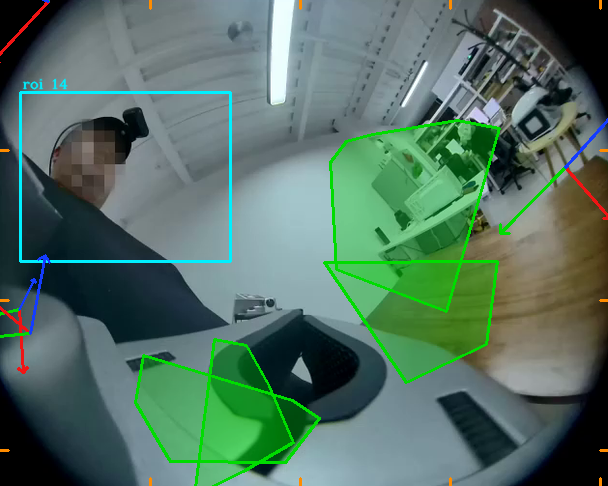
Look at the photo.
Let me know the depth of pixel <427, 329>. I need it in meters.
0.31 m
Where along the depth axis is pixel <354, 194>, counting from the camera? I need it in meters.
1.81 m
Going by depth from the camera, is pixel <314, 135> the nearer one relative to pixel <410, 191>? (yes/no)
No
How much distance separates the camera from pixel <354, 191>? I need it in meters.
1.83 m
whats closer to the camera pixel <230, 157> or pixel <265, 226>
Pixel <265, 226>
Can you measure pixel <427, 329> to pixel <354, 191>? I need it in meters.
1.82 m
